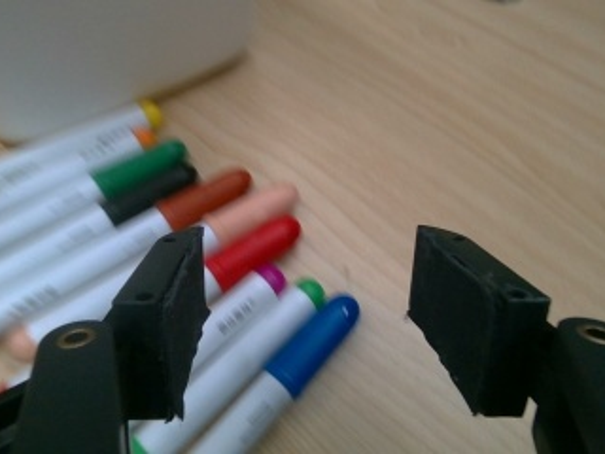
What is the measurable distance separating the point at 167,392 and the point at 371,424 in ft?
0.38

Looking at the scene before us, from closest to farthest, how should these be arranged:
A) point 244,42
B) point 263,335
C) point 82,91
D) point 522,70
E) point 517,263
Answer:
point 263,335 → point 82,91 → point 517,263 → point 244,42 → point 522,70

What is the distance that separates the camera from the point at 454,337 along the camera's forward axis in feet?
0.28

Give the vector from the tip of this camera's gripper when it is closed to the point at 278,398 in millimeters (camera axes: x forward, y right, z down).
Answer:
(39, -10, 57)

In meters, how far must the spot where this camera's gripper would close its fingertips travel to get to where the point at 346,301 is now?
0.07

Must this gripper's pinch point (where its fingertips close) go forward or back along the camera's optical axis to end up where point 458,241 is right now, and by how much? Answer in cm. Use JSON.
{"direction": "back", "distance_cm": 2.0}

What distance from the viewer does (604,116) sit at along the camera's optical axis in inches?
10.91

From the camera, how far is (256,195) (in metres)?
0.19

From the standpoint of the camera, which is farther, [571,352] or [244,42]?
[244,42]

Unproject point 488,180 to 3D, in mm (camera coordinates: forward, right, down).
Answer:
(236, 103, -26)

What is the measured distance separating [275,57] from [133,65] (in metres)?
0.10

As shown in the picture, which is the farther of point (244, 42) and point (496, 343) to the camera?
point (244, 42)

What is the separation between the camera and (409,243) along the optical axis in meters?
0.21

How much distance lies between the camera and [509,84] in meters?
0.28

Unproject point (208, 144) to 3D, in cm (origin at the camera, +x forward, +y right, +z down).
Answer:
(22.3, -5.2, -4.5)

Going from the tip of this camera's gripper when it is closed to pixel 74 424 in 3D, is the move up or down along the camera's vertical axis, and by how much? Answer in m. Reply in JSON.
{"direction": "down", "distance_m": 0.018}

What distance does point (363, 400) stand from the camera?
167 mm

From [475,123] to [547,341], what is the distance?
8.34 inches

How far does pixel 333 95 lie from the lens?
25.5 centimetres

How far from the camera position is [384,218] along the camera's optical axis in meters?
0.21

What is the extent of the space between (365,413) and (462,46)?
0.26m

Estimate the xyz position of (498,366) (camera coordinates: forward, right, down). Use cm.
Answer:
(7.5, 3.4, 2.5)

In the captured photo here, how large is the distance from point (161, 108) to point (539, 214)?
216mm

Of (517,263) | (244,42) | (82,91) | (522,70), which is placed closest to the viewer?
(82,91)

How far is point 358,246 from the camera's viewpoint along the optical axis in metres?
0.20

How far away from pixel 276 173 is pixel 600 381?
0.18m

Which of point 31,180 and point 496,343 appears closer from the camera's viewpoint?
point 496,343
